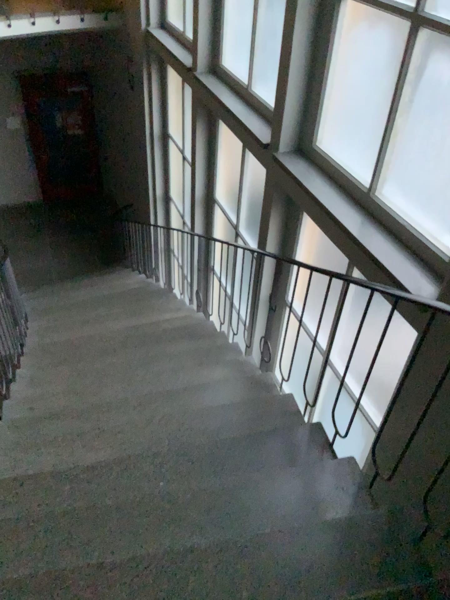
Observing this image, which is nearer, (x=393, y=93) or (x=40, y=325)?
(x=393, y=93)

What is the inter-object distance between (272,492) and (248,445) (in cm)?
38

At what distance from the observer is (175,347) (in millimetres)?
3891

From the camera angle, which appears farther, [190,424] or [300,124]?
[300,124]

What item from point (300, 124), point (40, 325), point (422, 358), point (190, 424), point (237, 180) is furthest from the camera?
point (40, 325)

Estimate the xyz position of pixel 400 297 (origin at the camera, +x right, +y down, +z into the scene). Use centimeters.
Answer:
(74, 2, 209)

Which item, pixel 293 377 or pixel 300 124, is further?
pixel 300 124

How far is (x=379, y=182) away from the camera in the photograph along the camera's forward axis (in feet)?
8.20

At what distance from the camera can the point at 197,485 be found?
6.64ft

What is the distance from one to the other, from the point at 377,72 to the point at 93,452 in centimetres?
222

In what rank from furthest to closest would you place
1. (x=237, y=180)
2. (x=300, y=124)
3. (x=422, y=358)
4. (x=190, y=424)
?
(x=237, y=180) > (x=300, y=124) > (x=190, y=424) > (x=422, y=358)

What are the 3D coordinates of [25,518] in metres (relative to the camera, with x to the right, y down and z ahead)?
(-0.76, 0.85, 1.91)

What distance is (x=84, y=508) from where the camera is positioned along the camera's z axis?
1926mm

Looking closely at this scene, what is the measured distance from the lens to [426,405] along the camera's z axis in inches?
87.0

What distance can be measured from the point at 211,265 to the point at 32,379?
1.95m

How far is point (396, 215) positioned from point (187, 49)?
2.98m

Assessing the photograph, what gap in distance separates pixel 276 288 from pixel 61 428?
68.0 inches

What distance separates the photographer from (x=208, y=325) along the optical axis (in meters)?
4.46

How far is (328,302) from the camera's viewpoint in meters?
2.98

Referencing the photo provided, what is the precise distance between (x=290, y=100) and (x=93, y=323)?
272 cm

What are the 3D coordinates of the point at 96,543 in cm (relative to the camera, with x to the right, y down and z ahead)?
(-44, 86, 173)

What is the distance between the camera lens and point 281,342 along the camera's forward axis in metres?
3.04

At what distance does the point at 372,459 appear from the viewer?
2.12m
